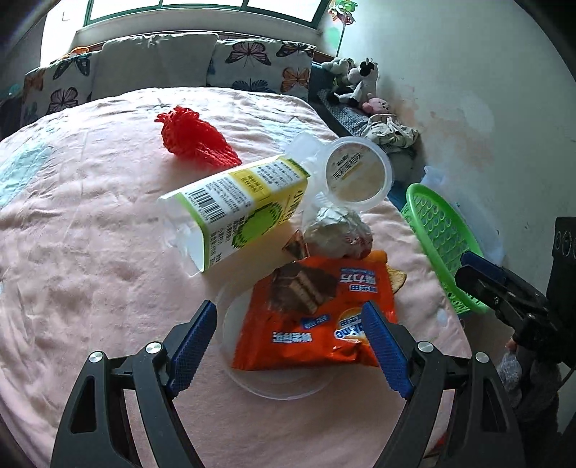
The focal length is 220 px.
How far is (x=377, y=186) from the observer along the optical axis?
184mm

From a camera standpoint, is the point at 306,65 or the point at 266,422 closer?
the point at 266,422

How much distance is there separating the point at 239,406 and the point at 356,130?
1.196m

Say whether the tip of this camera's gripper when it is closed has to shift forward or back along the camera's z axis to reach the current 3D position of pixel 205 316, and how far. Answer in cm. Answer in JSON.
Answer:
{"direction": "back", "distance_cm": 3.2}

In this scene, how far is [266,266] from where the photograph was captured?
0.179 meters

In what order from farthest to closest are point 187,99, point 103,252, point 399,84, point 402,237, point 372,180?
point 399,84 > point 187,99 > point 402,237 > point 372,180 > point 103,252

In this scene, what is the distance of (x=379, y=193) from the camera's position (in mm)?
183

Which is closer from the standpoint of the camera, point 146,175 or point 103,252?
point 103,252

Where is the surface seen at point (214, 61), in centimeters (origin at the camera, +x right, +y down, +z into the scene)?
(-34.2, -85.8, 73.1)

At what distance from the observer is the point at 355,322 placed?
142mm

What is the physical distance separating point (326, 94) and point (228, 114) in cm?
110.8

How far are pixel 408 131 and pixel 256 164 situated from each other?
43.22 inches

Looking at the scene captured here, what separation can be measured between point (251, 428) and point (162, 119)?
0.294m

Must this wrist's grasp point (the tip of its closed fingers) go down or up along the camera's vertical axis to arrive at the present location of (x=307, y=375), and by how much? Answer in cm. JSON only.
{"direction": "down", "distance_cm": 5.7}

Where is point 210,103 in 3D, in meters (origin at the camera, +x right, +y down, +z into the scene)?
(-0.142, -0.261, 0.332)

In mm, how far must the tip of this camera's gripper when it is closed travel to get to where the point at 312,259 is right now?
42

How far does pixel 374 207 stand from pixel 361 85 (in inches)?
44.95

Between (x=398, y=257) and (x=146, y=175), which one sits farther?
(x=398, y=257)

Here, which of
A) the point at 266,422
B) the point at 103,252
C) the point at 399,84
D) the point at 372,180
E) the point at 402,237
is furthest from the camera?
the point at 399,84

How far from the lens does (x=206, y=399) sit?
108 mm

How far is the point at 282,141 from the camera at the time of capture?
311 mm

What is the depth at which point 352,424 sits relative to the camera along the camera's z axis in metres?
0.120

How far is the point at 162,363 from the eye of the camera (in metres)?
0.065

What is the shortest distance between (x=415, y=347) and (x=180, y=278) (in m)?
0.153

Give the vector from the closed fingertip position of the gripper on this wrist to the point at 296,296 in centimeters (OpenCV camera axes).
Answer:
(0.6, -0.1, 1.2)

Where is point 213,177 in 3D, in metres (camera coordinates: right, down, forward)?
(-0.052, -0.047, 0.145)

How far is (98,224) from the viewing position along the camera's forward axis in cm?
14.5
